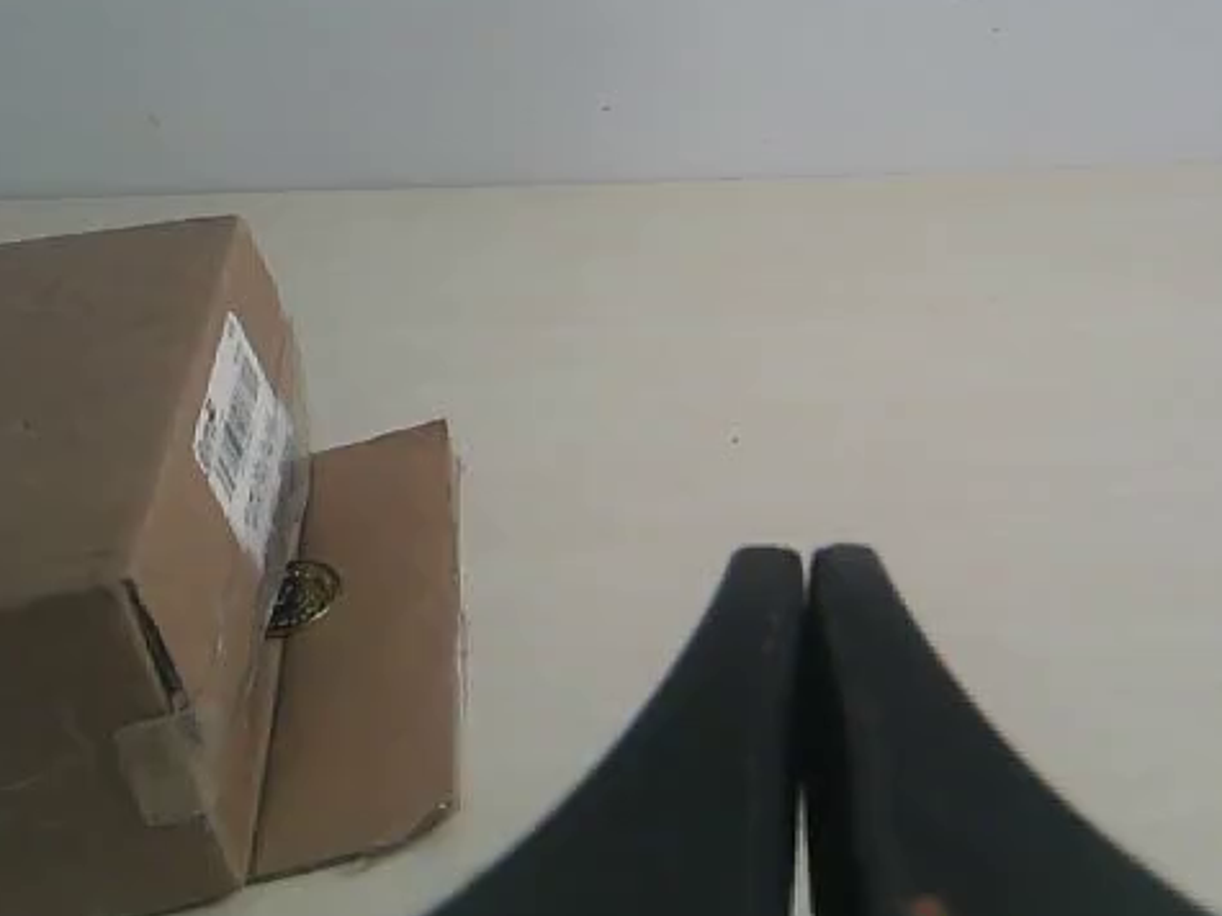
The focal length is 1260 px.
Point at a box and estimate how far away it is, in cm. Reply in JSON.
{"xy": [147, 472], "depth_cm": 30.8}
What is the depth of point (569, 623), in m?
0.410
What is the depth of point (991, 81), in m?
0.676
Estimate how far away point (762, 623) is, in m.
0.098
